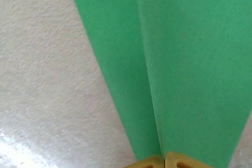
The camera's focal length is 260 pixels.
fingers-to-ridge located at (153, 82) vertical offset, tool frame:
up: 2.2 centimeters
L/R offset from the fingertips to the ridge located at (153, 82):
left: 0.6 centimeters
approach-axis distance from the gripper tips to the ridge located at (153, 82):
2.5 centimeters
